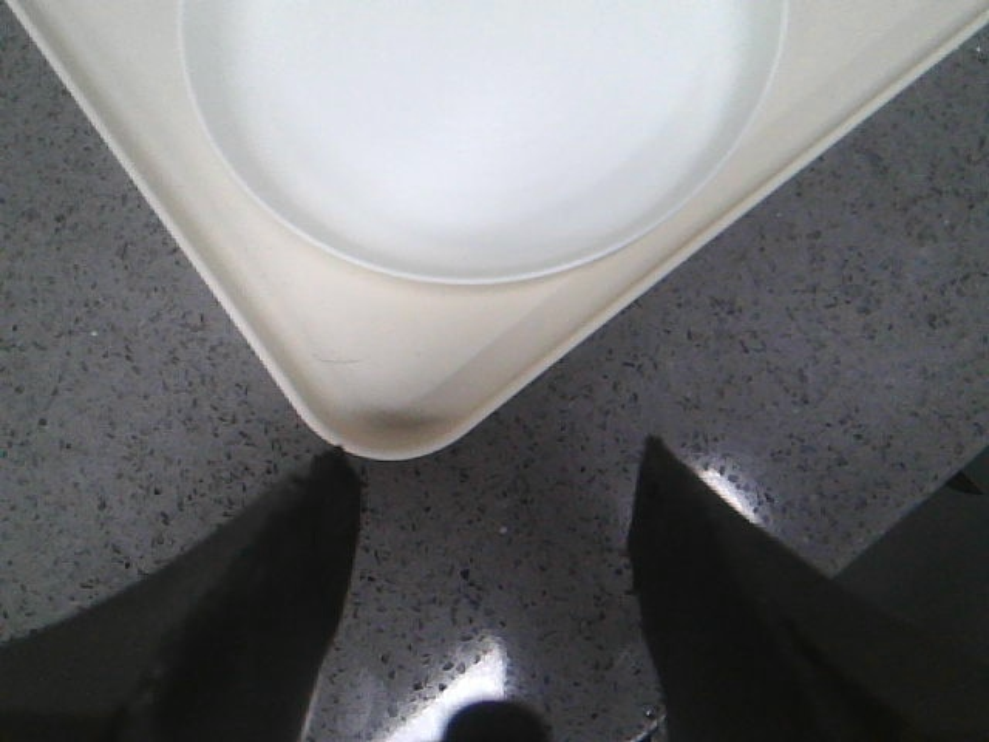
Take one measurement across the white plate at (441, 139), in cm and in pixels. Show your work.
Physical span ≈ 16.0 cm
Edge pixels: (214, 141), (736, 141)
Span in the image = 736 - 214 = 522 px
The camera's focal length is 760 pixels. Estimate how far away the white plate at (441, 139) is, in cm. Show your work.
Distance = focal length · physical span / span in the image = 760 · 16.0 / 522 = 23.3 cm
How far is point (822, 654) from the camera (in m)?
0.07
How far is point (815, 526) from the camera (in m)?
0.21
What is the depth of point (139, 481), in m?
0.23
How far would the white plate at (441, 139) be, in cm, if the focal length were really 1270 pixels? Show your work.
Distance = focal length · physical span / span in the image = 1270 · 16.0 / 522 = 38.9 cm
